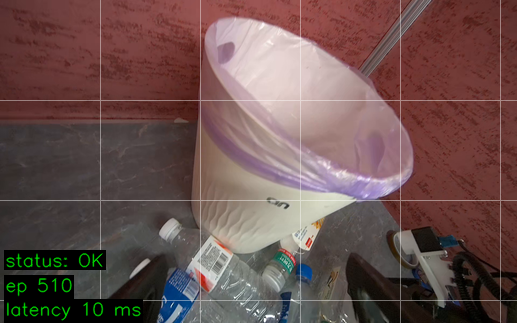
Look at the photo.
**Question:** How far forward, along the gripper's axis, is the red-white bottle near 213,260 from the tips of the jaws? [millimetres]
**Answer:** 126 millimeters

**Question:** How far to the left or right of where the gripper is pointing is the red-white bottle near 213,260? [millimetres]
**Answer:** Left 64 millimeters

